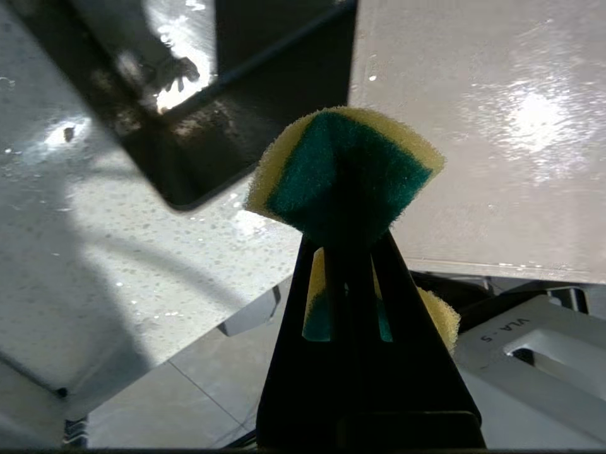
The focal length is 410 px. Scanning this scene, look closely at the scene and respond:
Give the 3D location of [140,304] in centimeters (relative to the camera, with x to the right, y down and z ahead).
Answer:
(-12.5, 6.0, 31.5)

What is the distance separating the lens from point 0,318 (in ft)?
0.916

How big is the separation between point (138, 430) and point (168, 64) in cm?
148.8

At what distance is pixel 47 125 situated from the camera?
0.247 m

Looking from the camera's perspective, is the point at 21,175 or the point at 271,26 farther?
the point at 271,26

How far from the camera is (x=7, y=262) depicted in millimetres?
267

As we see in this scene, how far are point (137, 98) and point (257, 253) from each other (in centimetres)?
23.0

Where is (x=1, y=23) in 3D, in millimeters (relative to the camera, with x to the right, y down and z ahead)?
(-163, -111, 224)

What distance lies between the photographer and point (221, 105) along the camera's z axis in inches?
17.91

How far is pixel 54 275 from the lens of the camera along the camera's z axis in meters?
0.282

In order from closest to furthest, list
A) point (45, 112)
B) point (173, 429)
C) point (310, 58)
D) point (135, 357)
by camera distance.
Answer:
point (45, 112) → point (135, 357) → point (310, 58) → point (173, 429)

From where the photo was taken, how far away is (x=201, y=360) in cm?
148.2

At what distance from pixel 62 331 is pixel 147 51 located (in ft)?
0.948

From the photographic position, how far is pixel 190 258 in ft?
1.034

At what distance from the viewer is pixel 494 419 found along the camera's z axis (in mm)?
387

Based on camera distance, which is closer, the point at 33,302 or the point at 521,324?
the point at 33,302

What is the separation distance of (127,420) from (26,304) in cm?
143.3

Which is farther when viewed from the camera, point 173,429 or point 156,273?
point 173,429

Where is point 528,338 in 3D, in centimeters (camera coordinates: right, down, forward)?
(25.0, 12.5, 44.9)

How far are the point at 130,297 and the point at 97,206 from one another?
76 mm

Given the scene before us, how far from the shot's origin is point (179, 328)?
33.8 cm

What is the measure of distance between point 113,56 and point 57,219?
0.740 feet

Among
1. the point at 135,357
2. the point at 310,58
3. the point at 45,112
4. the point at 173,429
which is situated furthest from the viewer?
the point at 173,429
